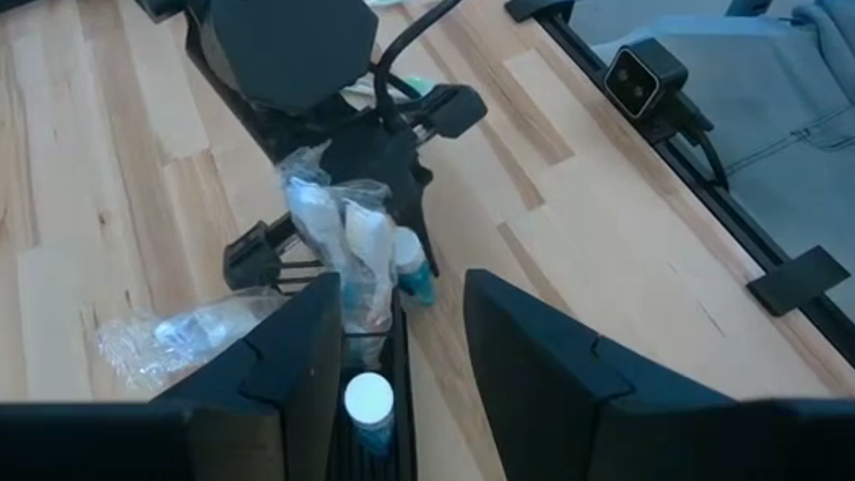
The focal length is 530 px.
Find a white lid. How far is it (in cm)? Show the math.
Pixel: (368, 390)
Endpoints: (368, 372), (368, 424)
Size in the image = 424 - 372 = 52 px
Actual size ~ 2.2 cm
Distance from the camera = focal length * actual size / size in the image = 530 * 2.2 / 52 = 22.4 cm
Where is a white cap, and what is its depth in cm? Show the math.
Pixel: (415, 254)
Endpoints: (409, 229), (409, 272)
Size in the image = 272 - 229 = 43 px
Actual size ~ 2.5 cm
Distance from the camera = focal length * actual size / size in the image = 530 * 2.5 / 43 = 30.8 cm
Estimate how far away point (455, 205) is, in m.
0.401
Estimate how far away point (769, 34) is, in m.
0.636
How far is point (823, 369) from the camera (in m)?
0.317
